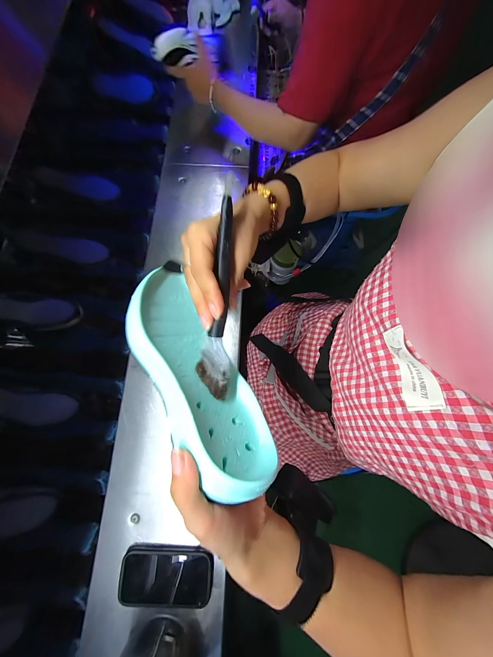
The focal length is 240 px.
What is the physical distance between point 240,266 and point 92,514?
0.59m

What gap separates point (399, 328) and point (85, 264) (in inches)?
27.65

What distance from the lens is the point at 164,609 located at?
1.292ft

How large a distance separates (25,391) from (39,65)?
0.87m

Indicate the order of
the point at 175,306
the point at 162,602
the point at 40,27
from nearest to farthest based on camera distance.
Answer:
1. the point at 175,306
2. the point at 162,602
3. the point at 40,27

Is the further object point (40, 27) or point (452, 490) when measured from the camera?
point (40, 27)

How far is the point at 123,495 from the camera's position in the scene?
0.45m

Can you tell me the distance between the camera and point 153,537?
433 millimetres

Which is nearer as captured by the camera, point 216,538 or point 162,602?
point 216,538

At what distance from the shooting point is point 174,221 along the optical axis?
1.948 feet

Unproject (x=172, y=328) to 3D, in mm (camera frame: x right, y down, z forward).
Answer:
(-73, 0, 232)

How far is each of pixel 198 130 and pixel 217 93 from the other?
0.18 metres

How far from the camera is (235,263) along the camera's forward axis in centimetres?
21.6

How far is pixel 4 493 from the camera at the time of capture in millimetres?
450

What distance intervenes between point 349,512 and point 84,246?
1.47m

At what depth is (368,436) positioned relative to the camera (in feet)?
0.75

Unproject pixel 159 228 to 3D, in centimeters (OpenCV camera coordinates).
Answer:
(-21.5, -24.6, 58.3)

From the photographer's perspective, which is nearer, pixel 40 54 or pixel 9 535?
pixel 9 535

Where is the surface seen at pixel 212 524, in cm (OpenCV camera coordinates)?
(-2.3, 12.8, 15.5)

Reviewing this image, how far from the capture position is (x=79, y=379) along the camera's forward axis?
53.8cm

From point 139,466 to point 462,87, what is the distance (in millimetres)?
645

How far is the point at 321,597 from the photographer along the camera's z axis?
186 millimetres

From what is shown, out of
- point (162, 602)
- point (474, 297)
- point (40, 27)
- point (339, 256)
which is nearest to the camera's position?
point (474, 297)
